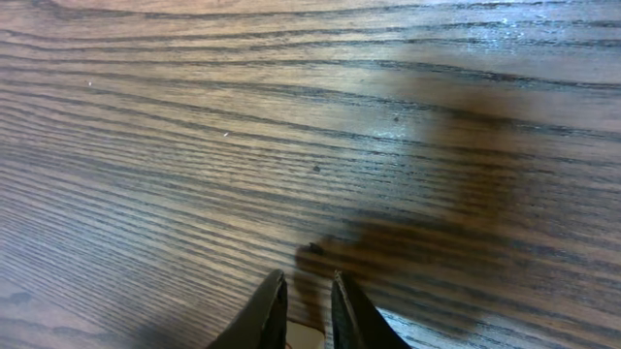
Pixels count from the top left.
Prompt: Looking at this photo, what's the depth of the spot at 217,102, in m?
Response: Around 0.106 metres

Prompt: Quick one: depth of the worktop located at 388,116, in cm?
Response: Around 8.5 centimetres

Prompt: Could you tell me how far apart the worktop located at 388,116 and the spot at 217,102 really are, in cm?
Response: Around 5.7 centimetres

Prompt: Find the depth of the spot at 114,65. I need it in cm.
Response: Around 12.2 centimetres

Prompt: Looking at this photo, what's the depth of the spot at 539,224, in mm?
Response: Around 76 millimetres

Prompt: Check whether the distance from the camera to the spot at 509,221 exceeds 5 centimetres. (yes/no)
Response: Yes

